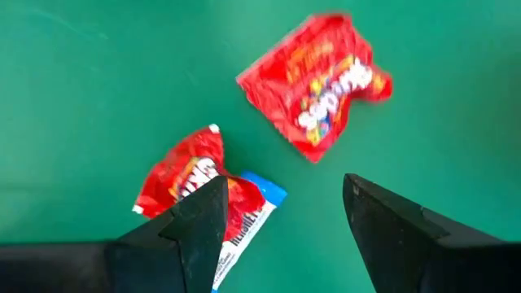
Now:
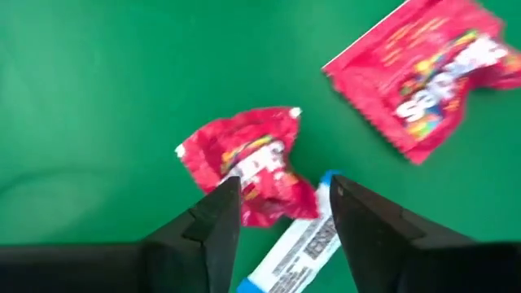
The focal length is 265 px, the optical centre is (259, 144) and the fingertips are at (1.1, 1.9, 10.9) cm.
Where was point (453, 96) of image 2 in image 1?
[337, 109]
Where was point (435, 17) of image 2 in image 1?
[325, 42]
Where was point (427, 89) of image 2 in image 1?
[319, 104]
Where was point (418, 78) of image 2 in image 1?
[312, 95]
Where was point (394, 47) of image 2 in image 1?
[294, 66]
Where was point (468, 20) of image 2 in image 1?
[348, 47]
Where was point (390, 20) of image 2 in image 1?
[291, 41]
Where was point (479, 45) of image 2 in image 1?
[356, 69]
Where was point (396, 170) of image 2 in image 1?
[299, 168]
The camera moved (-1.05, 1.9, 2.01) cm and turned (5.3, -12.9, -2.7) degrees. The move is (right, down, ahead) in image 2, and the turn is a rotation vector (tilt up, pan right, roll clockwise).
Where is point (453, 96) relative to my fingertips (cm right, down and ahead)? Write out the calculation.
Same point in image 1: (337, 109)
Lens distortion: small
With the camera's turn undone = (337, 109) rotated by (-5.3, 12.9, 2.7) degrees = (408, 137)
Parallax in x = 408 - 453 = -45 px
Pixels from centre = 408 - 259 = 149 px
Depth = (focal length * move right - pixels from centre * move ahead) / parallax = (265 * (-1.05) - 149 * 2.01) / (-45) = (-278.25 - 299.49) / (-45) = -577.74 / (-45) = 12.8 cm
Right of the camera ~ 9.5 cm
Down from the camera ~ -2.4 cm
Offset = (right, down, depth) - fingertips = (9.5, -2.4, 12.8) - (1.1, 1.9, 10.9) = (8.4, -4.3, 1.9) cm
Would the fingertips close on that exact spot? no
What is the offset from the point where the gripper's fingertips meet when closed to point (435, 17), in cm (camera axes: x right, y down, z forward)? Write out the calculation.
Same point in image 1: (325, 42)
Lens distortion: small
With the camera's turn undone = (325, 42) rotated by (-5.3, 12.9, 2.7) degrees = (395, 67)
Parallax in y = 67 - 17 = 50 px
Pixels from centre = 67 - 144 = -77 px
Depth = (focal length * move down - pixels from centre * move ahead) / parallax = (265 * 1.9 - (-77) * 2.01) / 50 = (503.5 - (-154.77)) / 50 = 658.27 / 50 = 13.2 cm
Right of the camera ~ 8.9 cm
Down from the camera ~ -6.4 cm
Offset = (right, down, depth) - fingertips = (8.9, -6.4, 13.2) - (1.1, 1.9, 10.9) = (7.8, -8.3, 2.3) cm
Would the fingertips close on that exact spot? no
